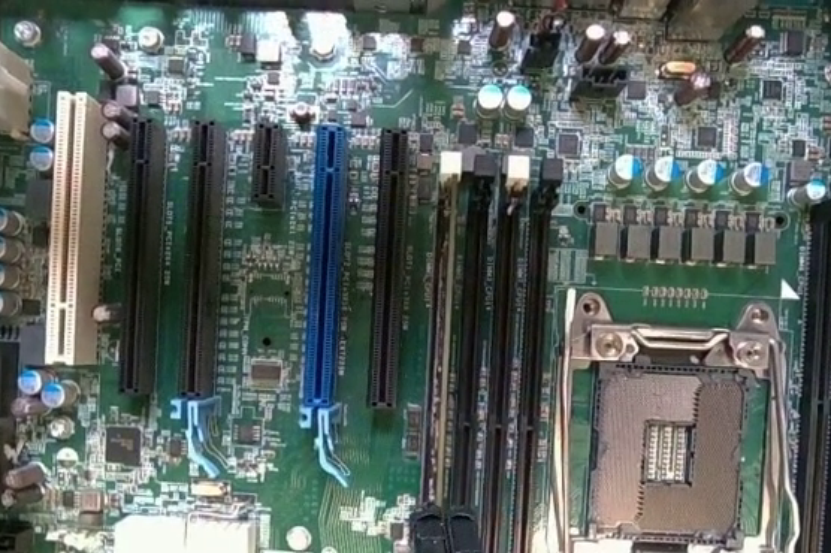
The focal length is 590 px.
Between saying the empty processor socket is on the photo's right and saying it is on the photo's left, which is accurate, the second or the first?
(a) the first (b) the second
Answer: a
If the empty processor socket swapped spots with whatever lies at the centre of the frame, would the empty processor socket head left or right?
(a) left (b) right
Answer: a
